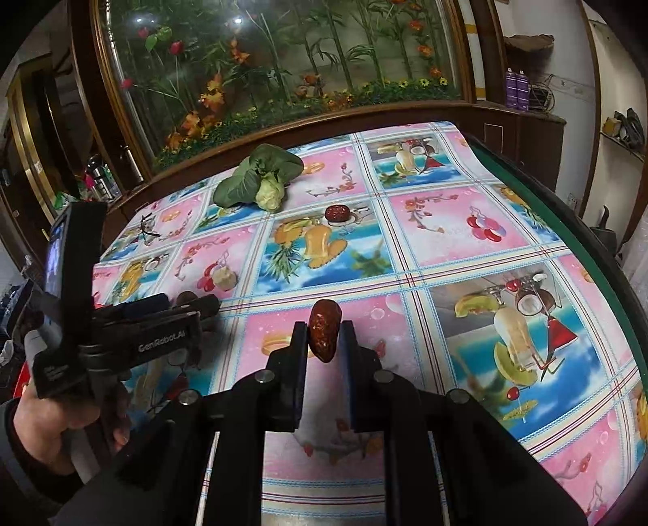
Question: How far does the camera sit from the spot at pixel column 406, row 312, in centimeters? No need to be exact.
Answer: approximately 16 centimeters

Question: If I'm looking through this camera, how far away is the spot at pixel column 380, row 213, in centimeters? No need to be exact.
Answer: approximately 26 centimeters

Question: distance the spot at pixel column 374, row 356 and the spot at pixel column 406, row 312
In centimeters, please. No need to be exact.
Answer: approximately 7 centimeters

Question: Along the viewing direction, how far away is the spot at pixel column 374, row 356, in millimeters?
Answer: approximately 96 millimeters

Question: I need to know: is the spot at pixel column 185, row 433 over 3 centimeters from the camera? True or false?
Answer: true

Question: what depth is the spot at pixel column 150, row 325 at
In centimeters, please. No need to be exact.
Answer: approximately 12 centimeters

